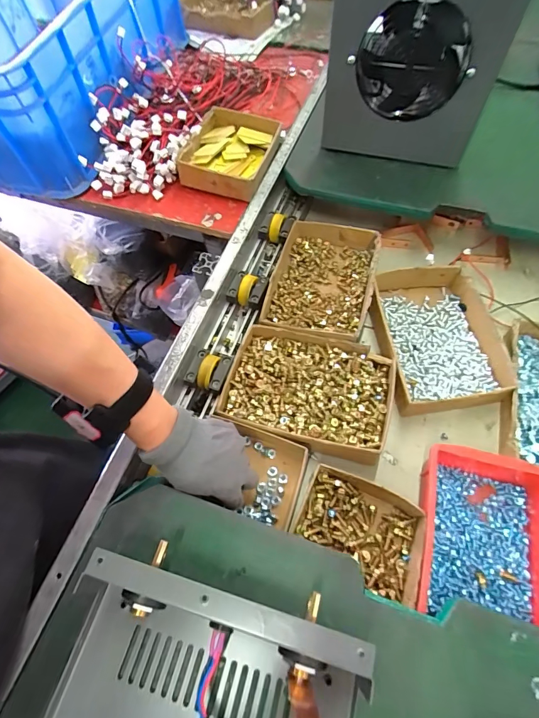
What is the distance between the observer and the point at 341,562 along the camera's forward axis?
354 millimetres

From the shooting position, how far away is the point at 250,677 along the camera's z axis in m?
0.316

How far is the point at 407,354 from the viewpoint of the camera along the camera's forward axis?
0.548m

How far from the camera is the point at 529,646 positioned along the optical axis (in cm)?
32.0

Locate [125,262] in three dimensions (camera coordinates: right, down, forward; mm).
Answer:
(-382, -256, 998)

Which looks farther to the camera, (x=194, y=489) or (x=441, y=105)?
(x=441, y=105)

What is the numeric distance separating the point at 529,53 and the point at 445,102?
46.3 centimetres

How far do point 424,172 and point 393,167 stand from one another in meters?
0.053

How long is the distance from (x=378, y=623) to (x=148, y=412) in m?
0.280

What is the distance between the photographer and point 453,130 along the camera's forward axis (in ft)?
2.078

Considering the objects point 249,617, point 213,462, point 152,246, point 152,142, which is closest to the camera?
point 249,617

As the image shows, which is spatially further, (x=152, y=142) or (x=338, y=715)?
(x=152, y=142)

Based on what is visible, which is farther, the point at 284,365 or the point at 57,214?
the point at 57,214

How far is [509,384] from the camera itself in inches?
18.96

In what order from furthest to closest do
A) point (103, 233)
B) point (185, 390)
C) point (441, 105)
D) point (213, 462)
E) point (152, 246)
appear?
point (152, 246), point (103, 233), point (441, 105), point (185, 390), point (213, 462)

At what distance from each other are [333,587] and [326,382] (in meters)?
0.250

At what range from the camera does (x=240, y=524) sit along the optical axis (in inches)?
14.94

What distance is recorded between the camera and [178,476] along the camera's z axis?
0.379 metres

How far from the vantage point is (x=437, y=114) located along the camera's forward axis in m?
0.588

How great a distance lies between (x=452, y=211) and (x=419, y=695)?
2.019 feet

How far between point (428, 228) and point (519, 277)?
0.177 m

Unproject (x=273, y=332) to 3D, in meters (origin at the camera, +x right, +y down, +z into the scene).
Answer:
(0.006, -0.039, 0.547)

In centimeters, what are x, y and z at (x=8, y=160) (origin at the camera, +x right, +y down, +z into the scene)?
(-42.3, -32.2, 60.9)
